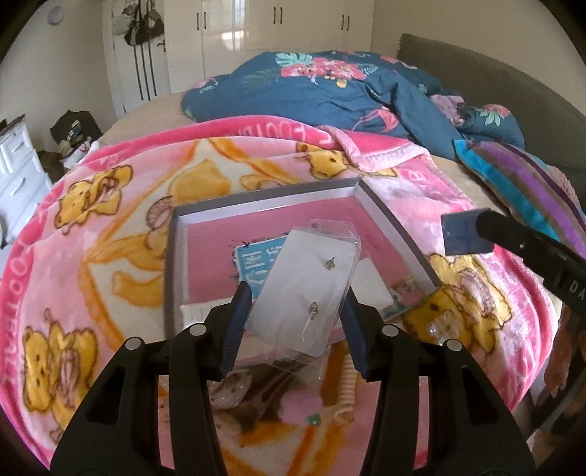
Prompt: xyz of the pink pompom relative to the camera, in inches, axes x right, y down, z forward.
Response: [0.3, 5.4, 5.7]

